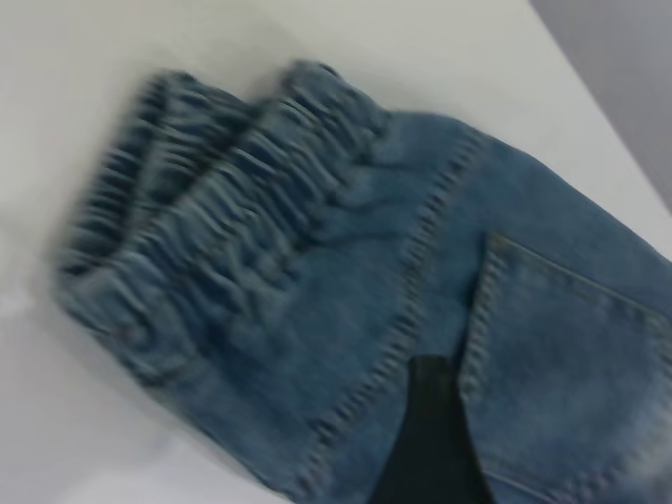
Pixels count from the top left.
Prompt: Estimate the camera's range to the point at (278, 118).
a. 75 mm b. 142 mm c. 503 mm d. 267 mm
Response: d

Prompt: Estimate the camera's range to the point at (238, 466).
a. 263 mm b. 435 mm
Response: a

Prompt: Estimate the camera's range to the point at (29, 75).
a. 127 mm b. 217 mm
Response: b

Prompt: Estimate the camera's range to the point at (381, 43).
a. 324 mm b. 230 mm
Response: a

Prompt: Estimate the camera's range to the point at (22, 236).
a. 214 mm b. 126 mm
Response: a

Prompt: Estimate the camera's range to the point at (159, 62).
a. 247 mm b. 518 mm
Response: a

